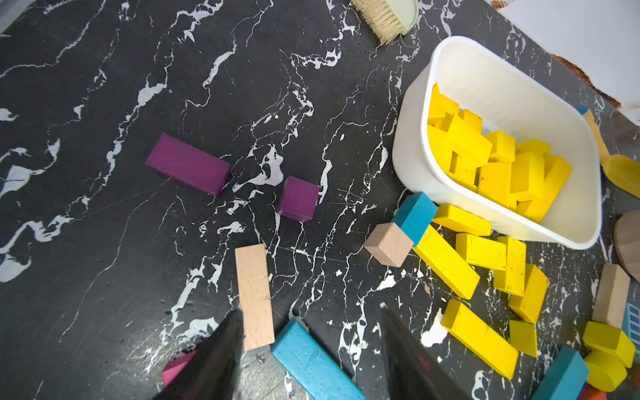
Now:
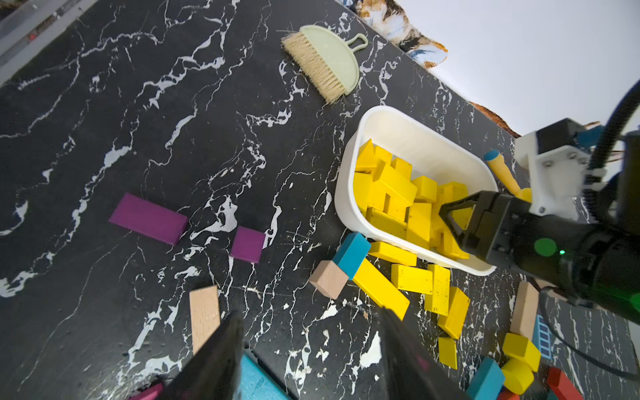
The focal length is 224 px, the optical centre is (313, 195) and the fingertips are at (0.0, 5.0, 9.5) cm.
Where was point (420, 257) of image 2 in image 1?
[494, 226]
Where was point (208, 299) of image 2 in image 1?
[256, 258]
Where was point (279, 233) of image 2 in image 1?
[330, 190]
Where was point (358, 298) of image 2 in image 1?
[419, 270]
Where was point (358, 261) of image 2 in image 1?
[423, 226]
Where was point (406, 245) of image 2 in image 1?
[488, 207]
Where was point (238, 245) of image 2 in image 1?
[288, 198]
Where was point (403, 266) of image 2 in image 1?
[472, 236]
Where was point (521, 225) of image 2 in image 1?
out of view
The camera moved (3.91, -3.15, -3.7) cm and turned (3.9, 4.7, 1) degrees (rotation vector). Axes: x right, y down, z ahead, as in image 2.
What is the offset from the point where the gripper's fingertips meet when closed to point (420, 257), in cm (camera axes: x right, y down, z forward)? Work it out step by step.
In image 1: (494, 226)
Lens distortion: small
Corrected for the turn = (494, 226) rotated by (-3.9, -4.7, -1) degrees = (468, 237)
Parallax in x = 468 - 420 = 48 px
Pixels from centre = 468 - 313 = 155 px
Depth = (focal length * move right - pixels from centre * move ahead) / parallax = (224 * 3.91 - 155 * (-3.7)) / 48 = (875.84 - (-573.5)) / 48 = 1449.34 / 48 = 30.2 cm
Right of the camera: about 14.5 cm
Down from the camera: about 7.9 cm
From the fingertips = (right, down, depth) - fingertips = (14.5, 7.9, 30.2) - (0.0, 5.0, 9.5) = (14.5, 2.9, 20.7) cm
Is that point where the fingertips would close? no
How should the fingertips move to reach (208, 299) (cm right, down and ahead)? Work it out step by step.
In image 1: (256, 258)
Lens distortion: small
Corrected for the turn = (256, 258) rotated by (-3.9, -4.7, -1) degrees = (236, 278)
Parallax in x = 236 - 208 = 28 px
Pixels from centre = 236 - 313 = -77 px
Depth = (focal length * move right - pixels from centre * move ahead) / parallax = (224 * 3.91 - (-77) * (-3.7)) / 28 = (875.84 - 284.9) / 28 = 590.94 / 28 = 21.1 cm
Right of the camera: about -9.8 cm
Down from the camera: about 9.2 cm
From the fingertips = (right, down, depth) - fingertips = (-9.8, 9.2, 21.1) - (0.0, 5.0, 9.5) = (-9.8, 4.2, 11.6) cm
Is that point where the fingertips would close? no
